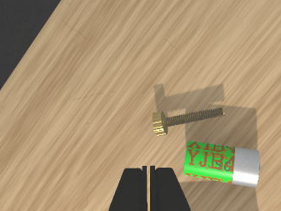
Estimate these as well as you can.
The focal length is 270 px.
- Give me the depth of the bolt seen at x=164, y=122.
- 0.210 m
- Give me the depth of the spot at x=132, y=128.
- 0.232 m
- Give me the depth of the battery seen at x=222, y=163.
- 0.184 m
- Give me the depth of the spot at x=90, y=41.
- 0.245 m
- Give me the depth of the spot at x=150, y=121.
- 0.227 m
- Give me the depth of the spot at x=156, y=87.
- 0.225 m
